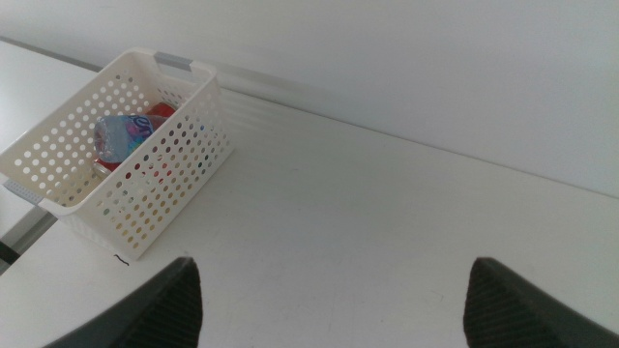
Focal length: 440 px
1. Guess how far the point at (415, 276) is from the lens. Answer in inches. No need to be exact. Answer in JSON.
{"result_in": 20}
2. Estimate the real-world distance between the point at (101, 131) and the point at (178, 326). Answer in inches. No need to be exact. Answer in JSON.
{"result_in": 23}
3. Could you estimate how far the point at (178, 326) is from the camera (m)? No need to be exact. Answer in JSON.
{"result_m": 0.10}
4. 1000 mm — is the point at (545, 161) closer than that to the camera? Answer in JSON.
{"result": true}
